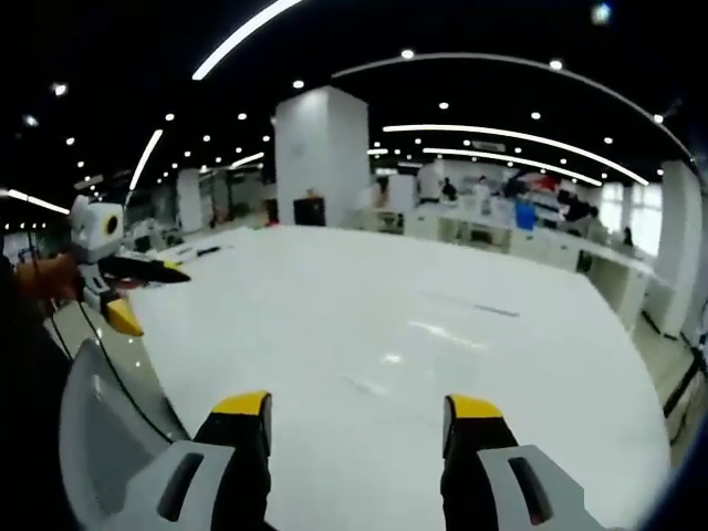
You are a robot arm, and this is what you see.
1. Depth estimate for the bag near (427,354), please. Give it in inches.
15 inches or so.
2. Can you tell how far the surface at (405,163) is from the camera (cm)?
About 503 centimetres from the camera.
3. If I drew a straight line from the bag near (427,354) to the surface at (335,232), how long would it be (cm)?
Roughly 108 centimetres in a straight line.
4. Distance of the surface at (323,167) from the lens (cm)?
The depth is 261 centimetres.
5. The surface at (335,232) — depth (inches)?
I'd say 53 inches.
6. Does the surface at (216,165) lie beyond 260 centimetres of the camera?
yes
